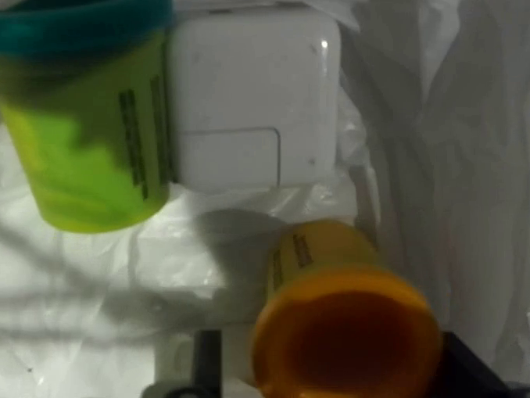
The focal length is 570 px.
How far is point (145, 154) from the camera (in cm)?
14.3
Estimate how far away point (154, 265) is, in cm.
19.2
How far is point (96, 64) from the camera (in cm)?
12.3
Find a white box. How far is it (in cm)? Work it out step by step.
Position in the image: (252, 94)
Endpoints: (170, 101), (337, 97)
Span in pixels = √((337 − 170)² + (101 − 97)²) = 167 px
Real span ≈ 4.3 cm
Depth = focal length × real span / span in pixels = 570 × 4.3 / 167 = 14.7 cm
